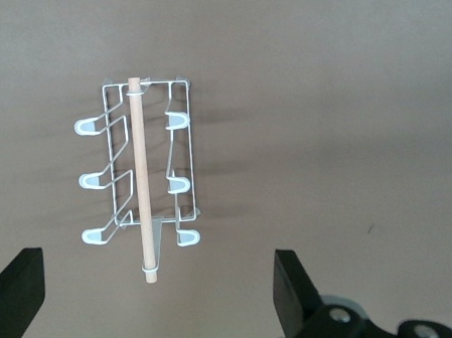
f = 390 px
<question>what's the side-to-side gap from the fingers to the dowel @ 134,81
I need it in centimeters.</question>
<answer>4.4 left</answer>
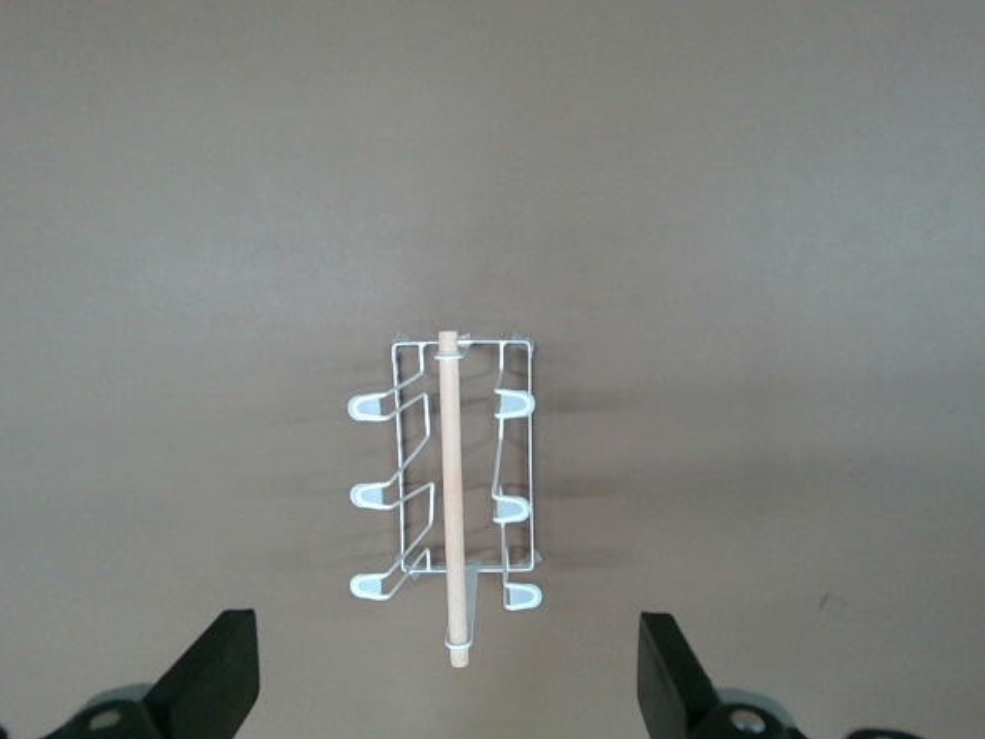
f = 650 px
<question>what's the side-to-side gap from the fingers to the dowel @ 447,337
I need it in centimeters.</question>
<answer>1.8 left</answer>
